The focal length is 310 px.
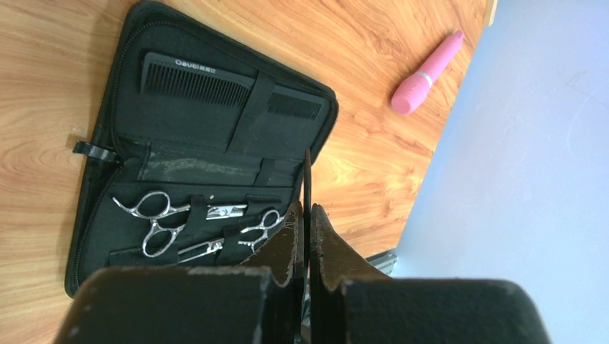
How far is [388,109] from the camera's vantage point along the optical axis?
0.49 m

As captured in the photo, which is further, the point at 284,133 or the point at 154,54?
the point at 284,133

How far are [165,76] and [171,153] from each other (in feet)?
0.19

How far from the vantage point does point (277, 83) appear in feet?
0.90

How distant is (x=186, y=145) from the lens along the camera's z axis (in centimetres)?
24.4

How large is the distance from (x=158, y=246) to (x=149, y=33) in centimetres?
16.1

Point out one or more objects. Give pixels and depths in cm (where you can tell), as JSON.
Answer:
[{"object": "thin black strip", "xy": [307, 172]}, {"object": "black comb", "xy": [197, 79], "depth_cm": 22.2}]

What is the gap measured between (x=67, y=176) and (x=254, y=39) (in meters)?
0.17

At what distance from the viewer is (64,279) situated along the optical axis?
0.716 feet

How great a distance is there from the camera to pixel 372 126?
0.48 m

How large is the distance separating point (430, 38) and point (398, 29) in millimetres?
118

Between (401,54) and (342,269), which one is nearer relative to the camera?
(342,269)

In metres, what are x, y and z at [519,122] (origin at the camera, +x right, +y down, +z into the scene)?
(0.463, -0.117, 0.679)

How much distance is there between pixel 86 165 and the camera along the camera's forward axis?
201 millimetres

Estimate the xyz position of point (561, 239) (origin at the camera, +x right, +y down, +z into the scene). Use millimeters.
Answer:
(513, 131, 625)

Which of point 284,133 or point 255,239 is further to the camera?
point 255,239

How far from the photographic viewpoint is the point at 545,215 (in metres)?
0.64

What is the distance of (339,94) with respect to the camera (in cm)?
38.5
